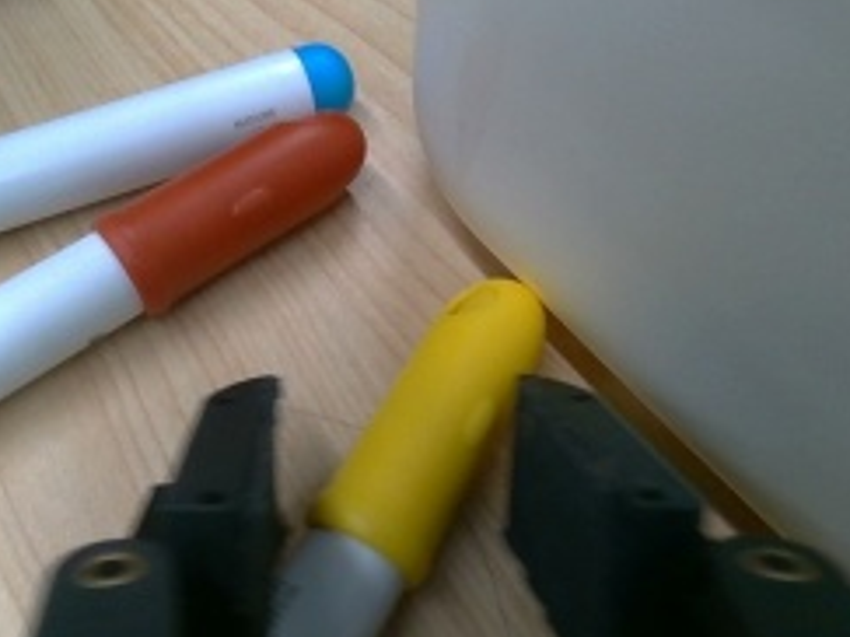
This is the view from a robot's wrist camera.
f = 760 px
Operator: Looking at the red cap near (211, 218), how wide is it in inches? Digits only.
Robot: 0.6
